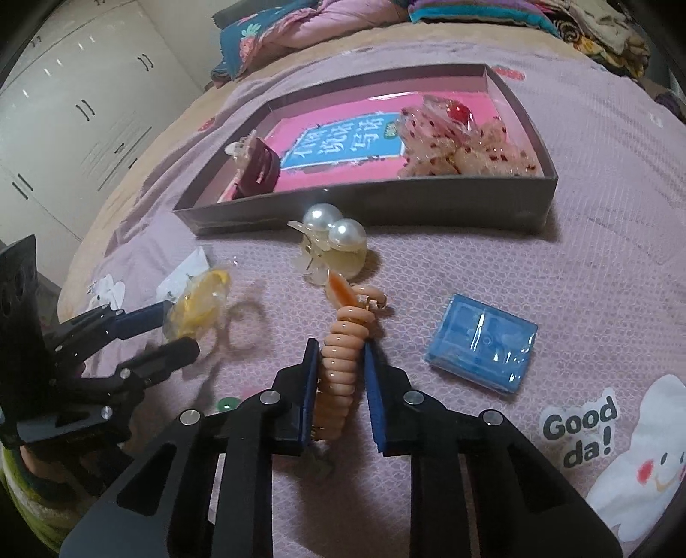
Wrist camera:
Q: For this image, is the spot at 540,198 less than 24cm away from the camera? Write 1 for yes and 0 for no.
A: 1
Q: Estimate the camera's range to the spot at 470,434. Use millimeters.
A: 60mm
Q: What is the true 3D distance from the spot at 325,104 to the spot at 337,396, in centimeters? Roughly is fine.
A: 34cm
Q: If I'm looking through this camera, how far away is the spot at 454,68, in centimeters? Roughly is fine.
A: 20cm
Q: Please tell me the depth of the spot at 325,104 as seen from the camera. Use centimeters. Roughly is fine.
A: 29cm
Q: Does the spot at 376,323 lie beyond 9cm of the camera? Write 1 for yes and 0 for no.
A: 1
